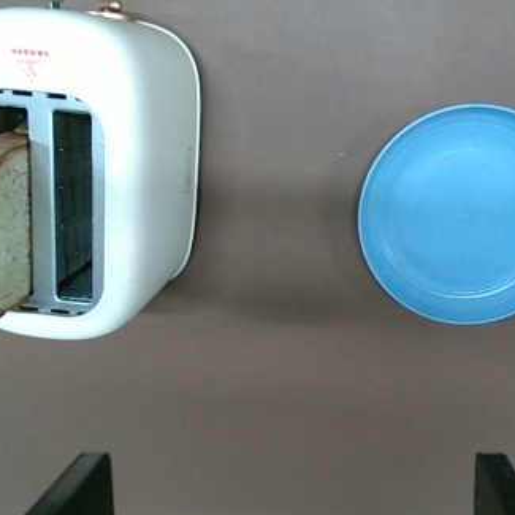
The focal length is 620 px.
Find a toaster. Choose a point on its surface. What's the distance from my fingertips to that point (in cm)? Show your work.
Where the fingertips would meet: at (296, 465), depth ≈ 16.4 cm
Toaster: at (125, 164), depth ≈ 39.7 cm
Ahead = object depth − fingertip depth = 39.7 − 16.4 = 23.3 cm
Right of the fingertips ≈ -12.5 cm
Down from the fingertips ≈ -10.7 cm
Straight-line distance = √(ahead² + right² + down²) = √(23.3² + (-12.5)² + (-10.7)²) = 28.5 cm
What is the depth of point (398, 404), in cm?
61.1
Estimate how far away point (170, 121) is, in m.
0.452
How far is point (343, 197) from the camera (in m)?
0.562
